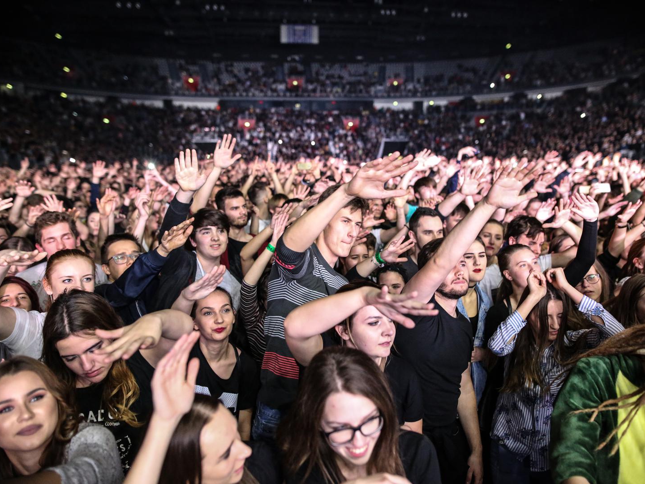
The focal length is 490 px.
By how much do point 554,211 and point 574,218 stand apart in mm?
224

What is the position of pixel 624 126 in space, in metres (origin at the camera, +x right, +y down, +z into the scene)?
(13.08, -5.01, 20.71)

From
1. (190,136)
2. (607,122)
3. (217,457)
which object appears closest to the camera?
(217,457)

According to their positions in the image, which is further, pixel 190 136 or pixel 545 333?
pixel 190 136

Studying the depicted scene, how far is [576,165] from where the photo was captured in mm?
8751

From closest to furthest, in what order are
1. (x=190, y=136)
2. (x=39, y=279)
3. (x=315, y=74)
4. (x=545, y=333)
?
(x=545, y=333)
(x=39, y=279)
(x=190, y=136)
(x=315, y=74)

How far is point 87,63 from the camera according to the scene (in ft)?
103

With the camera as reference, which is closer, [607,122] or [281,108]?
[607,122]

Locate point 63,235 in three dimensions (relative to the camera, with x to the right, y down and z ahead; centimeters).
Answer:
(-192, -5, 366)

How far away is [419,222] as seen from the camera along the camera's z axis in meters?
3.76

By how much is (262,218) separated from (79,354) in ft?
14.4

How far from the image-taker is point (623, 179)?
705 centimetres

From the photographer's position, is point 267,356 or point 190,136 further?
point 190,136

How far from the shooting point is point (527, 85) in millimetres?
30391

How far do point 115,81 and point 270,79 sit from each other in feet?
33.7

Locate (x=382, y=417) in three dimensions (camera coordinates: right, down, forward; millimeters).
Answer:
(203, 592, 1634)

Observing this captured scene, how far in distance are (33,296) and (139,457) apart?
2124mm

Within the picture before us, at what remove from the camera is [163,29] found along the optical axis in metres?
31.1

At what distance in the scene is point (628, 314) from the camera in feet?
8.71

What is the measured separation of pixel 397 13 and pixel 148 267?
3076 centimetres

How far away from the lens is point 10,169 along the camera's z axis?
40.2 feet

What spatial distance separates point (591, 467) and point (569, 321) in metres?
1.40

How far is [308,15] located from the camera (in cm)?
2997
